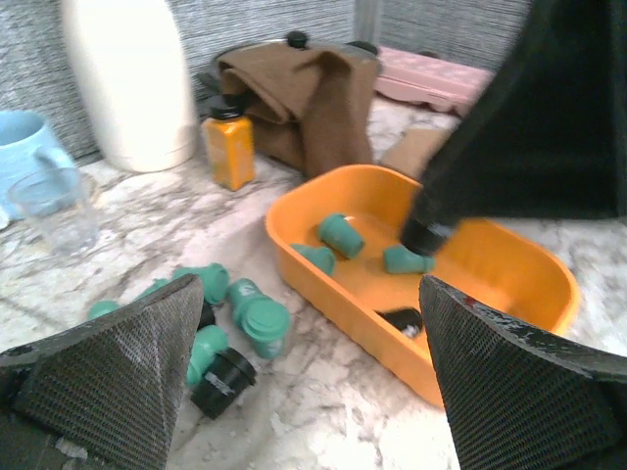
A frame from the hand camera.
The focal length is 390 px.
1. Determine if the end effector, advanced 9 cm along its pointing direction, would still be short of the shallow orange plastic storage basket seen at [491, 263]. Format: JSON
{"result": true}
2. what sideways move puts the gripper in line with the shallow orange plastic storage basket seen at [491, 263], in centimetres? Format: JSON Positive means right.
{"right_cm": 17.4}
